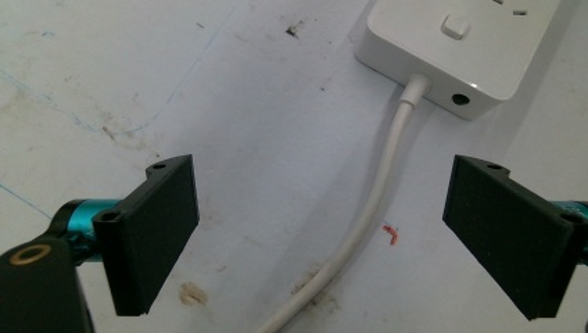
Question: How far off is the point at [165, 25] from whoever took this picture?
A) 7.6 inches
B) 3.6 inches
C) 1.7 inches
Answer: A)

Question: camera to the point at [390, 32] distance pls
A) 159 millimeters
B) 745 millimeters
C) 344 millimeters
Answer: A)

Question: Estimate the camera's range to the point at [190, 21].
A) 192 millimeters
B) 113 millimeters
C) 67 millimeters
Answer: A)

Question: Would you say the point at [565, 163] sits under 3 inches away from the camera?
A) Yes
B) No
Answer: B)

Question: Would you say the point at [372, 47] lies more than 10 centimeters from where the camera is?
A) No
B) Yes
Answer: B)

